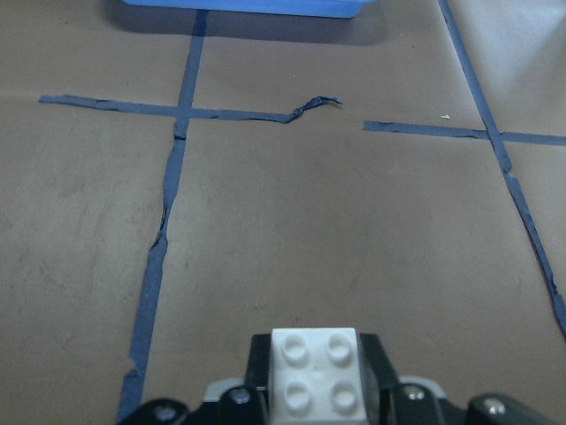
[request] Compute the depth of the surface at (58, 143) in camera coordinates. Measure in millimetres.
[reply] 275 millimetres.
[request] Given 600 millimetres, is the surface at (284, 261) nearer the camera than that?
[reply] Yes.
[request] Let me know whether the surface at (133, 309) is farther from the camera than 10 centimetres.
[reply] Yes.
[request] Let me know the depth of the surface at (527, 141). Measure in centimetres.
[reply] 33 centimetres.
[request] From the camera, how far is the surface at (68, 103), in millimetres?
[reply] 296 millimetres.
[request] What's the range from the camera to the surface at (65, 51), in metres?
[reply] 0.33 metres.
